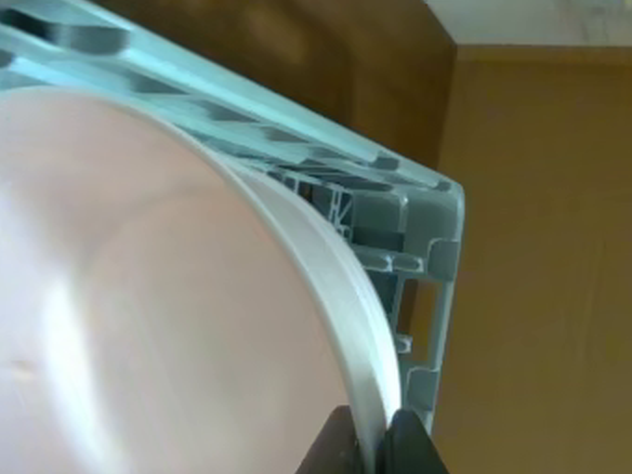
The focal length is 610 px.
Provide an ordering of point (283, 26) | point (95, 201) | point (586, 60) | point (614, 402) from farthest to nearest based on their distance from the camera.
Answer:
point (586, 60) > point (614, 402) > point (283, 26) > point (95, 201)

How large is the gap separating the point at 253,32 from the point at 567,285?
42.1 centimetres

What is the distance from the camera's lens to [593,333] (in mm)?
588

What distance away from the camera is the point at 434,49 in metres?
0.613

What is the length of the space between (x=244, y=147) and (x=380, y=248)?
0.183 meters

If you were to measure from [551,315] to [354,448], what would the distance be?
58.4 centimetres

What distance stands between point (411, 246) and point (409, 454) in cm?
38.0

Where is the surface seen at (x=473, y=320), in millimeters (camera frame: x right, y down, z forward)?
(170, 90, 644)

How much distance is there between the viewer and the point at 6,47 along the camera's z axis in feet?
0.570

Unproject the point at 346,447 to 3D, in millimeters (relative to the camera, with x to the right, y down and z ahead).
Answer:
(4, 27, 79)

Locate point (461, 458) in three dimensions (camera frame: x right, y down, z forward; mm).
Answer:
(155, 233, 633)

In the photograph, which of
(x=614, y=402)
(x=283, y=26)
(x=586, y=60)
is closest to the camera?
(x=283, y=26)

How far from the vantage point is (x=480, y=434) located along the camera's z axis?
627 millimetres

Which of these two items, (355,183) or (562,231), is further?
(562,231)

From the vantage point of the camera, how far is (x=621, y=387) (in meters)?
0.571

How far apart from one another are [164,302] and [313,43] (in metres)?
0.313

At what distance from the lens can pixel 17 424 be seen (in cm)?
14.4

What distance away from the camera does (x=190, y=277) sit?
0.462ft

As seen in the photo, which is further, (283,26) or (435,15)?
(435,15)

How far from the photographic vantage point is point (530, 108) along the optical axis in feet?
2.102

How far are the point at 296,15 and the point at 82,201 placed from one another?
0.297 meters

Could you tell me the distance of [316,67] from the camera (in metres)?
0.427

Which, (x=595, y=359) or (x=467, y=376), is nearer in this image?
(x=595, y=359)
